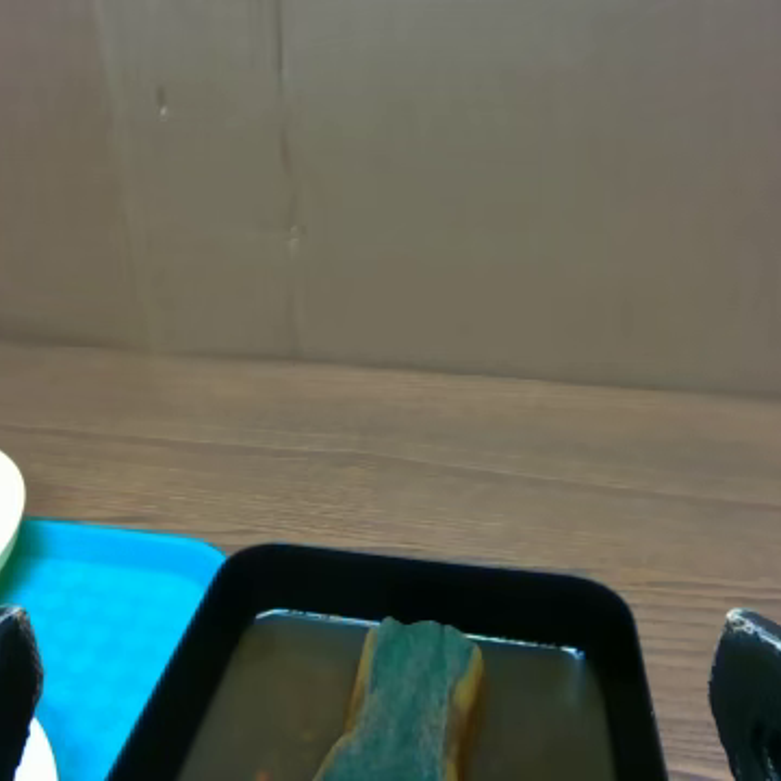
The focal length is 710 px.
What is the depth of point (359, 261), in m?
0.59
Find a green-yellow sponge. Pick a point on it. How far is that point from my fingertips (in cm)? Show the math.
Where the fingertips would meet: pixel (369, 646), depth ≈ 9.5 cm
Green-yellow sponge: pixel (404, 738), depth ≈ 26.6 cm
Forward = object depth - fingertip depth = 26.6 - 9.5 = 17.1 cm
Right of the fingertips ≈ 1.3 cm
Down from the fingertips ≈ 9.8 cm
Total distance = sqrt(forward^2 + right^2 + down^2) = sqrt(17.1^2 + 1.3^2 + 9.8^2) = 19.8 cm
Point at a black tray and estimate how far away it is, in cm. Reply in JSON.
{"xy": [558, 615], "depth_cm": 32.8}
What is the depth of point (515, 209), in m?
0.55
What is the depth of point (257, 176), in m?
0.57
